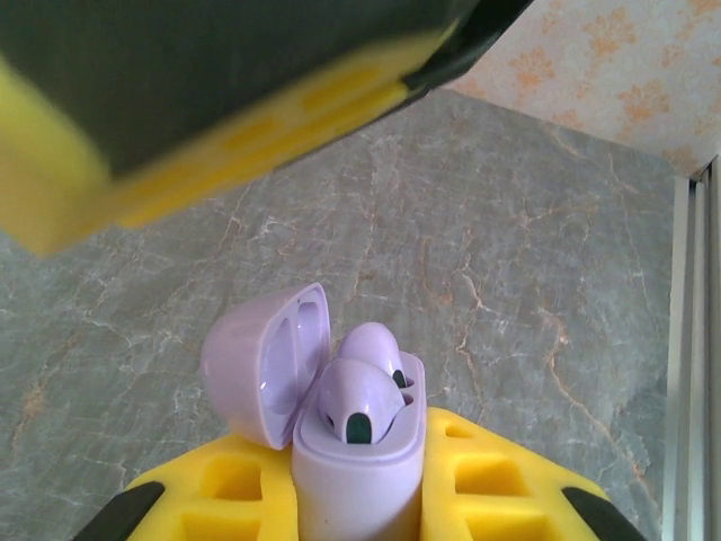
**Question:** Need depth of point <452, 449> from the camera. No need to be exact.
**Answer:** 71 millimetres

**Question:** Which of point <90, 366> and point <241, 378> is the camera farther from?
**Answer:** Point <90, 366>

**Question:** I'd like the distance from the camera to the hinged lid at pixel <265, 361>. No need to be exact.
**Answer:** 65 millimetres

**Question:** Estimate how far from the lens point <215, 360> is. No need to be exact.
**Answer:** 66 millimetres

